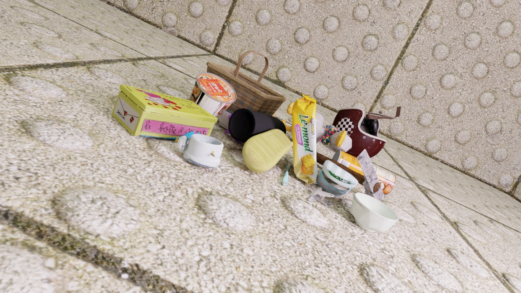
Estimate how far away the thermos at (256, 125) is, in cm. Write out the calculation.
Edges: (229, 133), (281, 120)
Actual span across the line of sight ≈ 15.1 cm
Span in the image = √((281 − 229)² + (133 − 120)²) = 54 px
Focal length ≈ 370 px
Depth = focal length × actual span / span in the image = 370 × 15.1 / 54 = 103.5 cm
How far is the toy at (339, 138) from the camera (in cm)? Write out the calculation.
Edges: (282, 120), (351, 148)
Actual span across the line of sight ≈ 27.0 cm
Span in the image = √((351 − 282)² + (148 − 120)²) = 74 px
Depth = focal length × actual span / span in the image = 370 × 27.0 / 74 = 135.0 cm
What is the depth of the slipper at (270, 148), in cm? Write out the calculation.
Edges: (248, 168), (284, 132)
Actual span across the line of sight ≈ 13.1 cm
Span in the image = √((284 − 248)² + (168 − 132)²) = 51 px
Depth = focal length × actual span / span in the image = 370 × 13.1 / 51 = 95.0 cm
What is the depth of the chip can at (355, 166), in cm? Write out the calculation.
Edges: (337, 150), (393, 188)
Actual span across the line of sight ≈ 23.0 cm
Span in the image = √((393 − 337)² + (188 − 150)²) = 68 px
Depth = focal length × actual span / span in the image = 370 × 23.0 / 68 = 125.1 cm
